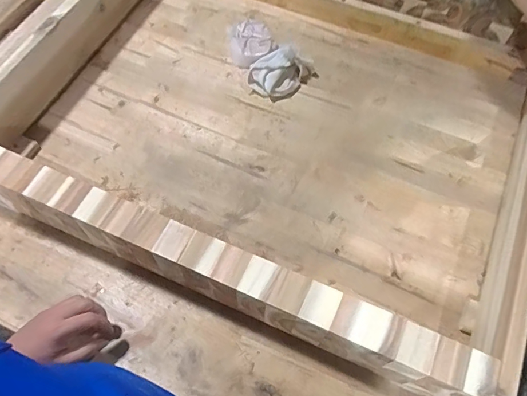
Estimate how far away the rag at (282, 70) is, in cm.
73.0
